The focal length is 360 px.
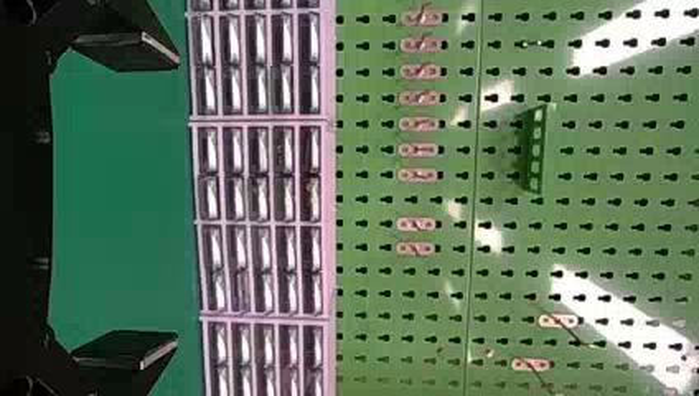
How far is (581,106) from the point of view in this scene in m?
0.672

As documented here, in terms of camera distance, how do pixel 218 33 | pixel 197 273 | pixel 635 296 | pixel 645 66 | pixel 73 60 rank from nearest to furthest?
pixel 73 60 < pixel 218 33 < pixel 197 273 < pixel 645 66 < pixel 635 296

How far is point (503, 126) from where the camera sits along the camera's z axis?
0.688 m

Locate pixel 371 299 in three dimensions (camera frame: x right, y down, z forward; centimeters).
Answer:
(4.3, 20.6, 74.7)

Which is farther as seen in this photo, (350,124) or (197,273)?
(350,124)

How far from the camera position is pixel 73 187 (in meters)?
0.368

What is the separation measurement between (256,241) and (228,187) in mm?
102

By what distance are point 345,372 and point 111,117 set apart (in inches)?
25.50

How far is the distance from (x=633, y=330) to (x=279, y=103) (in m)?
0.820

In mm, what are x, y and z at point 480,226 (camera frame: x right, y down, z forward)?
(270, 53, 743)

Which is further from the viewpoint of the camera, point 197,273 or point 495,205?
point 495,205

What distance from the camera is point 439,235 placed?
0.720 meters

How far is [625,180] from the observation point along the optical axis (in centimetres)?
68.2

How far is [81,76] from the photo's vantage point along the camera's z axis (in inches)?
14.77

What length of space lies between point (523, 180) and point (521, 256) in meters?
0.153

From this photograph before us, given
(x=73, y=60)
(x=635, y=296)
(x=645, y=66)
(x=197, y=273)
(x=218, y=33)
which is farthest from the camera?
(x=635, y=296)

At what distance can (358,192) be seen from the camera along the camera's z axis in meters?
0.723

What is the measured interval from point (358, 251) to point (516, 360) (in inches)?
15.84

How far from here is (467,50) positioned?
26.46 inches

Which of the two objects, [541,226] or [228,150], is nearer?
[228,150]

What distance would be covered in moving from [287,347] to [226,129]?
15.26 inches

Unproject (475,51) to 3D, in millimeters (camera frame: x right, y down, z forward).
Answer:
(236, -284, 673)

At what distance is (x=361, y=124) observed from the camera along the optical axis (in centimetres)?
73.6
